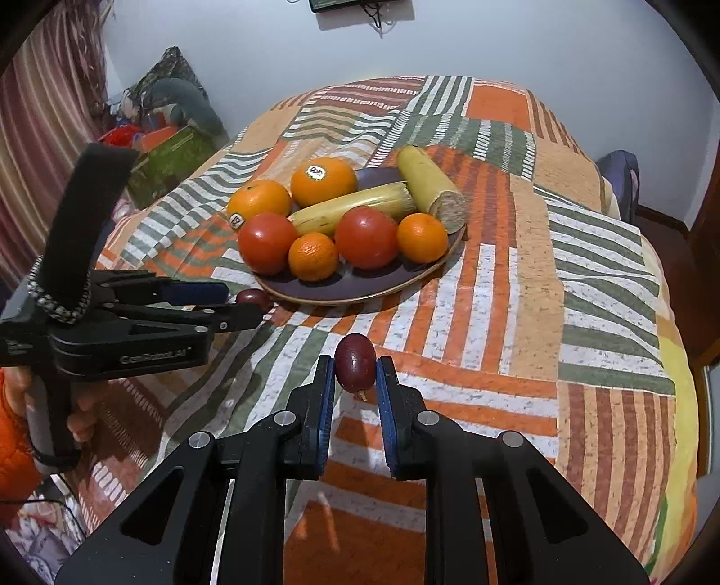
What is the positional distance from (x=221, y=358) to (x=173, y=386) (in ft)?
0.141

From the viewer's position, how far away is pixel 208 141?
1304mm

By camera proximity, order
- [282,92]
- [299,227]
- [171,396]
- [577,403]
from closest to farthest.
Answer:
1. [577,403]
2. [171,396]
3. [299,227]
4. [282,92]

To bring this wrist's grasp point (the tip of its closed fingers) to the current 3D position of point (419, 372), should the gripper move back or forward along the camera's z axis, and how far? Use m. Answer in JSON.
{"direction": "forward", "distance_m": 0.022}

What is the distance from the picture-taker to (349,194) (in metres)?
0.228

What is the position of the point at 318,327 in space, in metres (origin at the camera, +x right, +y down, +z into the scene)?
(-0.022, 0.019, 0.184)

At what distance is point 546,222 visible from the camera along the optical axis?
202 millimetres

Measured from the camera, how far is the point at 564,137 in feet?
1.024

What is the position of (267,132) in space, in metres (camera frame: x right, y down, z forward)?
(-0.159, -0.315, 0.442)

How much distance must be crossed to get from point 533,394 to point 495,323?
5.0cm

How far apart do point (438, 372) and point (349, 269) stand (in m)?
0.105

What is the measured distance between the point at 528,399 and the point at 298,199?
0.806ft

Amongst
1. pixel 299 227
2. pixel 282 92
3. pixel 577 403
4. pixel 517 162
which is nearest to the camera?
pixel 577 403

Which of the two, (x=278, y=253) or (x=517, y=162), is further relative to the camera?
(x=517, y=162)

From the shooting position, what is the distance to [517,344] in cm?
14.7

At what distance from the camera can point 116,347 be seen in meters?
0.082

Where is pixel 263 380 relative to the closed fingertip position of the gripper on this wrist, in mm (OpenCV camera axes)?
(-57, 15, 35)

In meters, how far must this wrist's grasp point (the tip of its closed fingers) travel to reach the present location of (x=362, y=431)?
0.032

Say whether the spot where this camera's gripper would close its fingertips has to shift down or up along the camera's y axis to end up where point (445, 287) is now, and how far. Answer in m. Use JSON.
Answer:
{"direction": "up", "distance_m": 0.044}

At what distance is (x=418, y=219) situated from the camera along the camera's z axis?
6.87 inches

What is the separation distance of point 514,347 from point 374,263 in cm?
10.9

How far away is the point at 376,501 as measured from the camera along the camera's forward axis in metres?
0.107

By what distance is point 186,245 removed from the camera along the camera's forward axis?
301 mm

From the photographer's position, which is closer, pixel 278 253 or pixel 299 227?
pixel 278 253

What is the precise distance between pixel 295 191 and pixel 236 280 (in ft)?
0.327

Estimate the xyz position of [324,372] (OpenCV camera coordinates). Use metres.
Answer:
(-0.011, 0.029, 0.107)

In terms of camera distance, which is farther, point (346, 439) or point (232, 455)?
point (346, 439)
